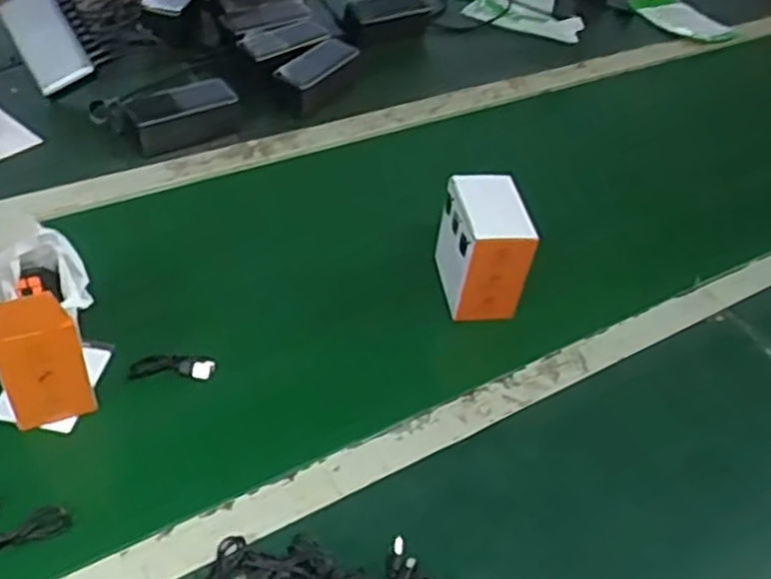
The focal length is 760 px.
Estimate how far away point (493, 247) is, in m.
0.760
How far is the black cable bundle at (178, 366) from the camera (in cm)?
69.4
